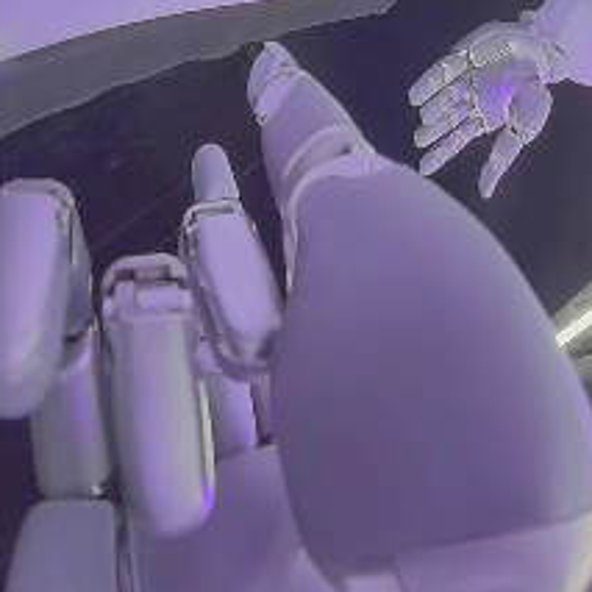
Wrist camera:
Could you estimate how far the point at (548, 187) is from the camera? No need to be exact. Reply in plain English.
Looks like 1.05 metres.
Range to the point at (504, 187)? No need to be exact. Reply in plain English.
Looks like 1.08 metres.
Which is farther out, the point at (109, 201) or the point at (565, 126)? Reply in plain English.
That would be the point at (565, 126).
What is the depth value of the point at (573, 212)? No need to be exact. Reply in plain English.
1.06 metres.
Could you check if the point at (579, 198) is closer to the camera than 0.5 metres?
Nope
